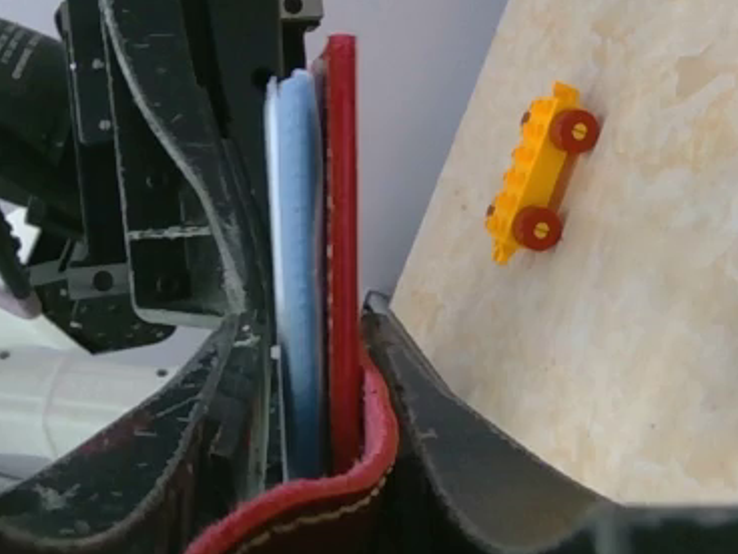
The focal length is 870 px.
(1) Looking at this photo, what's the depth of point [418, 57]? Answer in a sentence.
Solution: In camera coordinates, point [418, 57] has a depth of 0.805 meters.
(2) Is point [696, 342] or point [626, 157] the nearer one? Answer in a sentence.
Solution: Weighing point [696, 342] against point [626, 157] for camera distance, the nearer is point [696, 342].
(3) Along the viewing direction, how far away is point [596, 344]? Answer in a sentence.
Solution: Seen from the camera, point [596, 344] lies at a depth of 0.467 meters.
(4) Could you check which is nearer to the camera, point [251, 376] or point [101, 69]? Answer in a sentence.
Solution: For point [251, 376] versus point [101, 69], closer to the camera is point [251, 376].
(5) Quick one: depth of point [670, 201]? Answer in a sentence.
Solution: From where the picture was taken, point [670, 201] is about 0.441 meters away.
(6) what's the real distance point [626, 157] to point [670, 201]
Answer in a sentence.
Solution: The Euclidean distance from point [626, 157] to point [670, 201] measures 0.059 meters.
